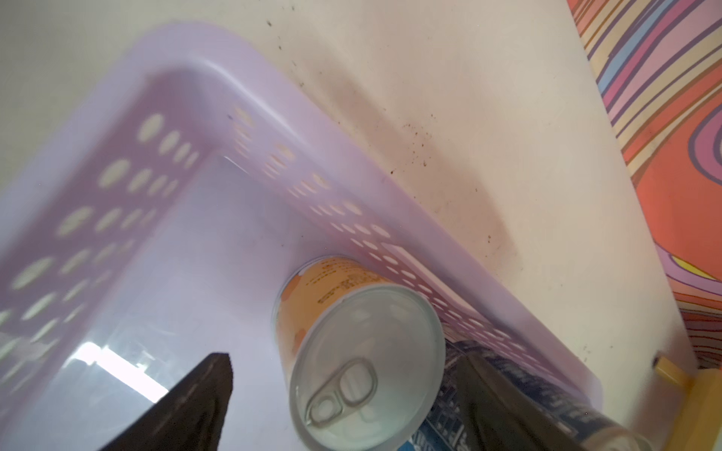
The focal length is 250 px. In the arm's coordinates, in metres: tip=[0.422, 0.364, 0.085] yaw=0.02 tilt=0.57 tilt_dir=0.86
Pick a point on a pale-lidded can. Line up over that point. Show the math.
Pale-lidded can: pixel (359, 334)
Spot straight below the gripper: (344, 360)
Offset right in the picture ≈ 0.006 m
Offset up in the picture ≈ 0.009 m
Picture right, in the arm's axes = (cos(yaw), sin(yaw)) = (cos(0.02), sin(0.02)) = (1.000, 0.020)
Picture up, in the arm's axes = (-sin(yaw), cos(yaw)) = (-0.020, 1.000)
Move = offset right × picture right + offset up × picture up = 0.006 × (1.000, 0.020) + 0.009 × (-0.020, 1.000) = (0.006, 0.009) m
Target = tip + move = (0.422, 0.364) + (0.006, 0.009) = (0.428, 0.373) m
Length of the move = √(0.006² + 0.009²) = 0.011 m
Lined up before moving (within 0.02 m)? 0.011 < 0.02, so yes
